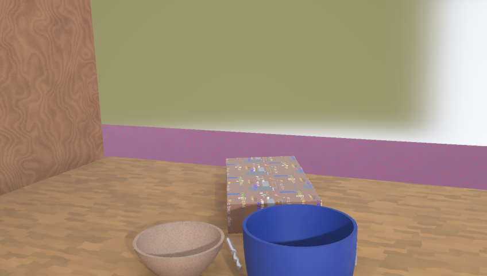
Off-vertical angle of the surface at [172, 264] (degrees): 22
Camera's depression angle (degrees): 12
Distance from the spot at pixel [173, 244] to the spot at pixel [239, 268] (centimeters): 7.2
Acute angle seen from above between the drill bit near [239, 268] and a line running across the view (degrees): 78
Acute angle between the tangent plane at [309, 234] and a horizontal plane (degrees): 85
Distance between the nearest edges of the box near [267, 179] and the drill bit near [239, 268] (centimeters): 2.3
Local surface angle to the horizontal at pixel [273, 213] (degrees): 90
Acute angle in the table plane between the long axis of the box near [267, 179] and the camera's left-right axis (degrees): 87
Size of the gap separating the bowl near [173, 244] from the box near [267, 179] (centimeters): 5.6
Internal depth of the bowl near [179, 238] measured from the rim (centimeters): 3.0
